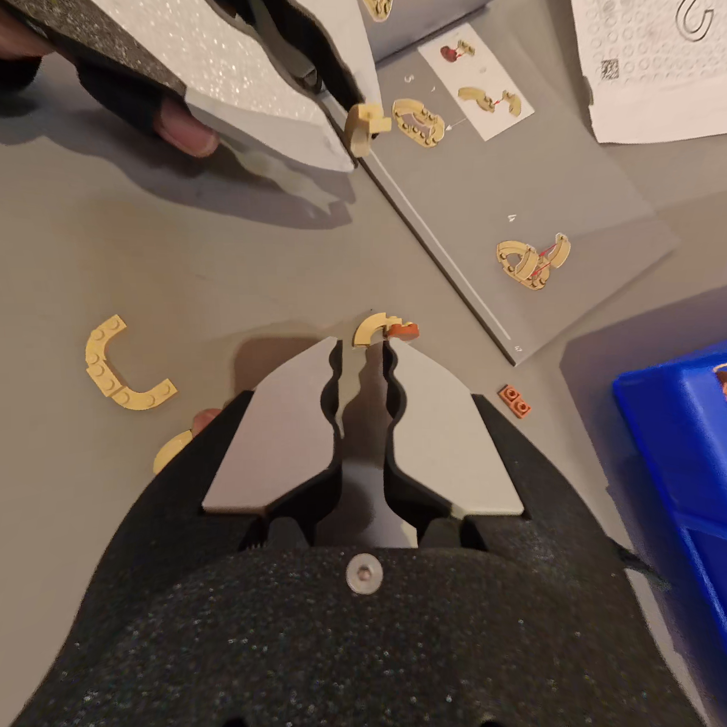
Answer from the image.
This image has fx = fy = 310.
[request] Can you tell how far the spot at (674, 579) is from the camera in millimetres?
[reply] 151
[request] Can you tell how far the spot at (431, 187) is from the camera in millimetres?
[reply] 169
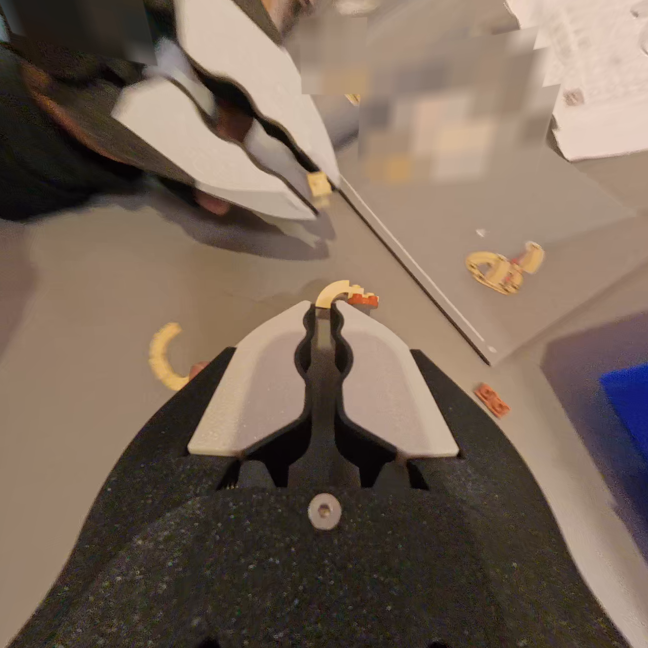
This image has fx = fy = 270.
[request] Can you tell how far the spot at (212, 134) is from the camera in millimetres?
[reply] 118
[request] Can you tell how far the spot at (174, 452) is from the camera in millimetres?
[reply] 62
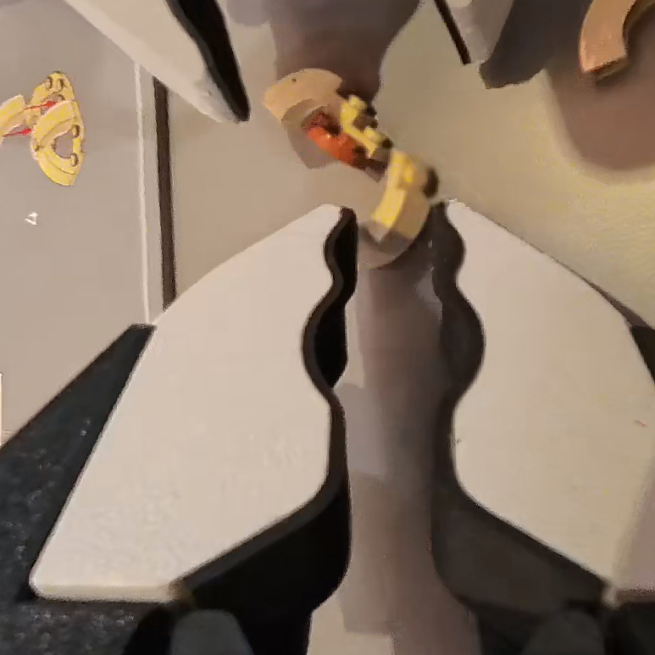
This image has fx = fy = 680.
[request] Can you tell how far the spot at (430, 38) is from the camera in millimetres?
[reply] 141
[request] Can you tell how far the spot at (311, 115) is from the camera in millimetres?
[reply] 150
